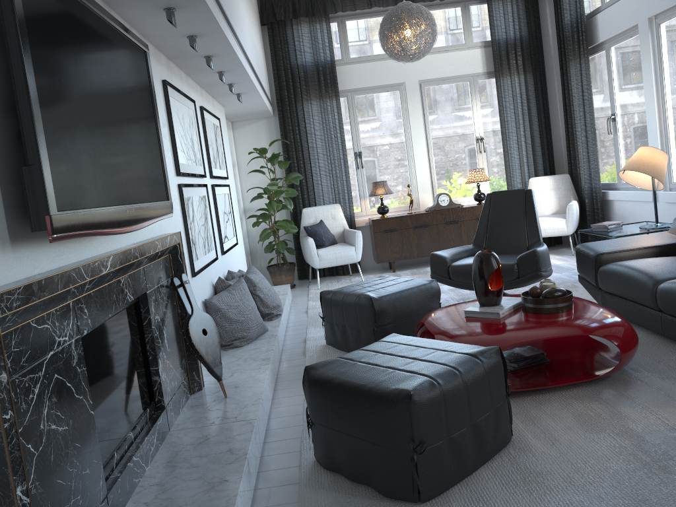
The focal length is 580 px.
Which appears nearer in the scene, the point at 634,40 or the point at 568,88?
the point at 634,40

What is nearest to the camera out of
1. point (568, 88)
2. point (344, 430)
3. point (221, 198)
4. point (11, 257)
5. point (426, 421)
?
point (11, 257)

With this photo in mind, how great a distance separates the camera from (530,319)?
2.73m

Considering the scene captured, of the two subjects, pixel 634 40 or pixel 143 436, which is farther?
pixel 634 40

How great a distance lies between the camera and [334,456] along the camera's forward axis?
83.0 inches

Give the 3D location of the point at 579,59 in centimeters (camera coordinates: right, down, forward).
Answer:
(248, -175, 601)

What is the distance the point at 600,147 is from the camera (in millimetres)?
6168

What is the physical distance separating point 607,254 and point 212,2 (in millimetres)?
2728

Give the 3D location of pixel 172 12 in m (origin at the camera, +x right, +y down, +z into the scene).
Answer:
(-0.71, -0.94, 2.52)

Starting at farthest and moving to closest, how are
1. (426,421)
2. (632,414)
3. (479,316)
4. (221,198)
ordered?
(221,198)
(479,316)
(632,414)
(426,421)

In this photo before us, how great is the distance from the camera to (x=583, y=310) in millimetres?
2774

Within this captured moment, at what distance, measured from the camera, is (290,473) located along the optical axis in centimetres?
219

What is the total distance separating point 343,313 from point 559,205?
3834 mm

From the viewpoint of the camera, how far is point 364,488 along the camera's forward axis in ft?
6.59

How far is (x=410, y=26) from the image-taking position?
4921 millimetres

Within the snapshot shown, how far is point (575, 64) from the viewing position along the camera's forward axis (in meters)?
6.08

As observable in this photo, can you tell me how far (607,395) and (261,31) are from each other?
5.41 meters

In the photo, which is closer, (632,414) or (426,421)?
(426,421)

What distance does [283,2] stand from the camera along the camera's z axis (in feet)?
21.0

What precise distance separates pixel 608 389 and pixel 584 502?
0.89 metres

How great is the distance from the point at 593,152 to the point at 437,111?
1.74 metres

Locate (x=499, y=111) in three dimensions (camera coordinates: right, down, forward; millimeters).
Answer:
(1826, -1344, 6618)

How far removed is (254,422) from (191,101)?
7.52ft
